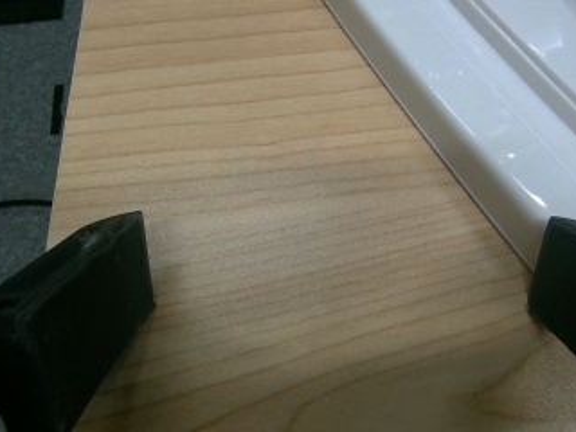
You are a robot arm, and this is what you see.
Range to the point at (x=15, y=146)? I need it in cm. 85.5 centimeters
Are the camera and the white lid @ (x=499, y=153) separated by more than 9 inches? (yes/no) no
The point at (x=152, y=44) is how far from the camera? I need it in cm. 13.3 centimeters
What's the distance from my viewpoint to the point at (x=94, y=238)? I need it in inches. 2.8 inches
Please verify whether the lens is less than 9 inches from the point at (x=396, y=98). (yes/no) yes
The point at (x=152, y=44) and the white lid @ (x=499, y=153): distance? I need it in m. 0.115 meters
